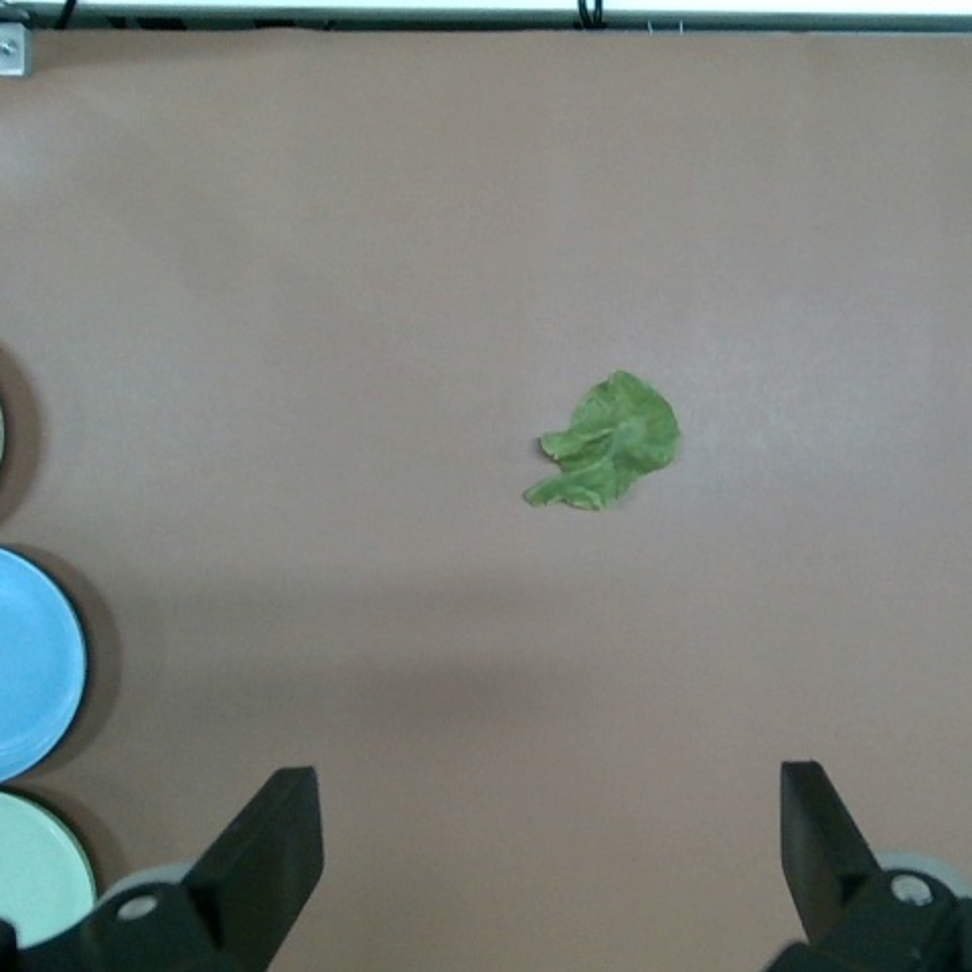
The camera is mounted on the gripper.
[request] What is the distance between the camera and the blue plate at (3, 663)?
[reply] about 0.640 meters
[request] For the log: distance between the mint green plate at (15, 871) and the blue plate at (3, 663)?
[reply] about 0.171 meters
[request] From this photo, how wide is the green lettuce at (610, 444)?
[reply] about 0.071 meters
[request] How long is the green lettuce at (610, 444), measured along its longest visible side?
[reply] about 0.128 meters
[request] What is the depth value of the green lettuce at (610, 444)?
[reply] about 0.640 meters
